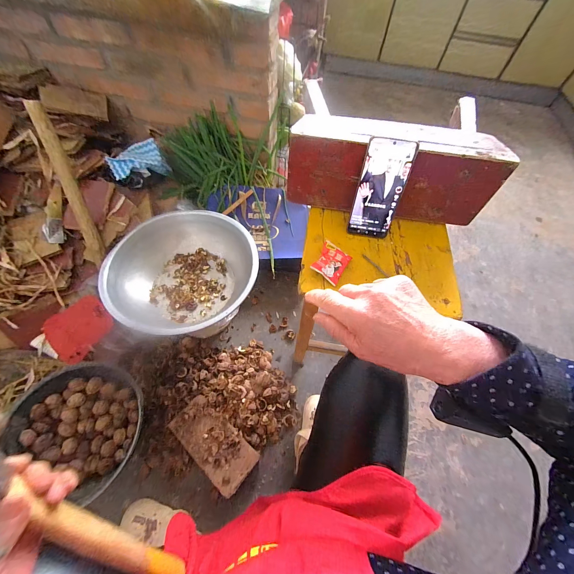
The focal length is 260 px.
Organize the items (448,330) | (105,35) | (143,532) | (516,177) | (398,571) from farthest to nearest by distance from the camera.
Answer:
1. (516,177)
2. (105,35)
3. (143,532)
4. (398,571)
5. (448,330)

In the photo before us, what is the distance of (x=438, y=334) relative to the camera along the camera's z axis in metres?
0.221

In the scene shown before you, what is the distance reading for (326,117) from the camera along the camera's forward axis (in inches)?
18.35

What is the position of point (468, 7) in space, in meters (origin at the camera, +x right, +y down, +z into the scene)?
(1.273, -1.962, 1.834)

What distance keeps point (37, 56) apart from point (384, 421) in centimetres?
142.3

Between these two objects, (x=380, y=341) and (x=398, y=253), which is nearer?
(x=380, y=341)

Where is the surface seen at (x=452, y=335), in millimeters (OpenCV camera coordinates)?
(140, 41, 221)

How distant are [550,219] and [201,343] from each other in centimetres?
198.6

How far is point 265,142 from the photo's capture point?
901 millimetres

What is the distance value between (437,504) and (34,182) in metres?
1.526

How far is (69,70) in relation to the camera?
87.0 cm

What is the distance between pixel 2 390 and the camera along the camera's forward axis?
2.430ft

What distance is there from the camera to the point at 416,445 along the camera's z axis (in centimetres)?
76.3

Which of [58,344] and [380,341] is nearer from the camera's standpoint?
[380,341]

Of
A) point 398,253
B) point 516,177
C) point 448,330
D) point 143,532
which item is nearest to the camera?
point 448,330

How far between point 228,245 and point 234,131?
0.397 meters

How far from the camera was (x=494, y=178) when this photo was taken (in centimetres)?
43.6

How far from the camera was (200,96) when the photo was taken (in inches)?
32.18

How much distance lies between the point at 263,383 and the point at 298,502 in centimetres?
37.0

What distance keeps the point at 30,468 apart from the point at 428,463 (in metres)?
0.877

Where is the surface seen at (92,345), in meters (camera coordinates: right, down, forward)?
(-0.599, 0.181, 0.806)

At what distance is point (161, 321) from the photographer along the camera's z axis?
0.690 meters

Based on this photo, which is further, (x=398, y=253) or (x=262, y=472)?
(x=262, y=472)
